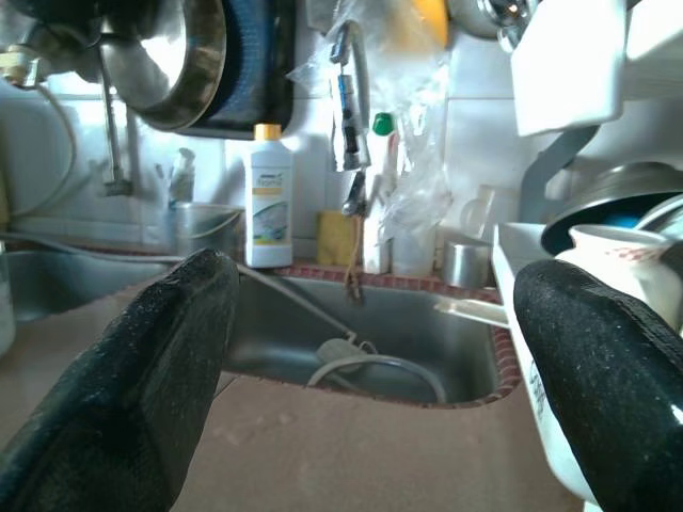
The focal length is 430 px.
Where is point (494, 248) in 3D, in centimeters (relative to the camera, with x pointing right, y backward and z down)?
(20.6, -58.5, -0.2)

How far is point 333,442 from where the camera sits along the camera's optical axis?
284mm

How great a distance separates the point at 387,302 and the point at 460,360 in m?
0.136

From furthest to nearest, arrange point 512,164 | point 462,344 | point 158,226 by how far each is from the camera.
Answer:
point 158,226 > point 512,164 > point 462,344

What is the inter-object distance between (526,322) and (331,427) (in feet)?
0.770

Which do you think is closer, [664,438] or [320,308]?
[664,438]

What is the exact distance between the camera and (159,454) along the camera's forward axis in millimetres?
63

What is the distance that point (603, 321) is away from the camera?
0.070 metres

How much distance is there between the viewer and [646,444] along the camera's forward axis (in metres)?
0.061

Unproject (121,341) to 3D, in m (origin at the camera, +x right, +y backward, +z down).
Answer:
(-0.032, -0.062, 0.013)

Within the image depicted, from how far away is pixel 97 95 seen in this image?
80.7cm

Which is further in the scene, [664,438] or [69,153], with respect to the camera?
[69,153]

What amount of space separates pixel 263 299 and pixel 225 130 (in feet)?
0.960

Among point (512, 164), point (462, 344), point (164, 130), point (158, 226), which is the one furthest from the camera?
point (158, 226)

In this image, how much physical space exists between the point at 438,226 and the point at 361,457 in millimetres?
441

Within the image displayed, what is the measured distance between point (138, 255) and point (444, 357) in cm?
54.7

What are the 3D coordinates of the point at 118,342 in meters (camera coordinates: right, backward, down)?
(-0.032, -0.061, 0.013)

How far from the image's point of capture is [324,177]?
2.404 feet

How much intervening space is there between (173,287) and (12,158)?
3.483 feet

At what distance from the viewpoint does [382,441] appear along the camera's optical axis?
0.941ft

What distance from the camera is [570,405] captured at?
79 mm

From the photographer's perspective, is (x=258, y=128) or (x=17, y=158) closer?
(x=258, y=128)

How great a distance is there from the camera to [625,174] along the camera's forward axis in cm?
46.6
